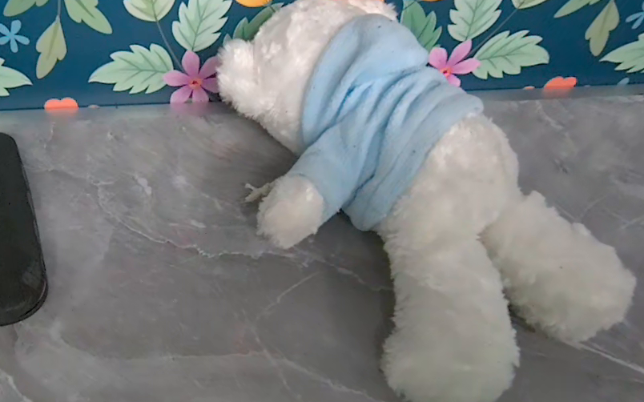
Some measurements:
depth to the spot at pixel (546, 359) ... 43.3 cm
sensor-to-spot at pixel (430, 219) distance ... 37.9 cm
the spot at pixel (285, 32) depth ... 41.6 cm
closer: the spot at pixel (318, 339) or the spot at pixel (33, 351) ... the spot at pixel (33, 351)
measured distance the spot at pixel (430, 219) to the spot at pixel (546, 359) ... 13.6 cm
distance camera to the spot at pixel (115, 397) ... 32.1 cm
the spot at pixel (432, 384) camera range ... 36.0 cm
